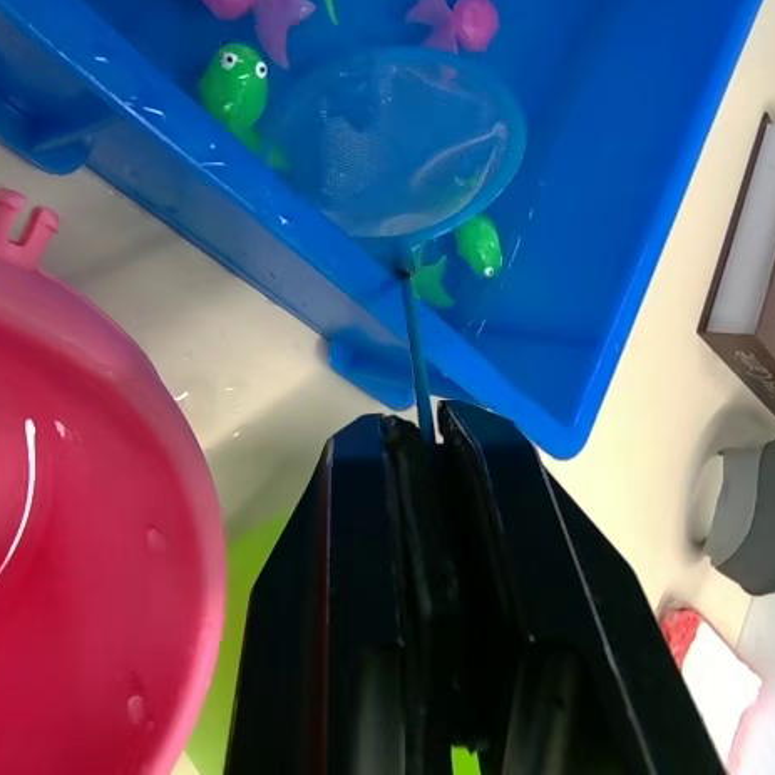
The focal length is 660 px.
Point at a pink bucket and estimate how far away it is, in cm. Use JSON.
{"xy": [35, 536], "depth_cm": 15.9}
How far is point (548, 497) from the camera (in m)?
0.067
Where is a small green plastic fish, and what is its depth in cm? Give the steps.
Location: (233, 87)
Opposite edges: (197, 88), (265, 99)
Size in pixels = √((265 − 197)² + (99 − 88)²) = 69 px
Real size ≈ 1.9 cm
Distance = focal length × real size / size in pixels = 660 × 1.9 / 69 = 18.2 cm
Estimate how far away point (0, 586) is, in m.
0.157
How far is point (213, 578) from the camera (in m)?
0.112
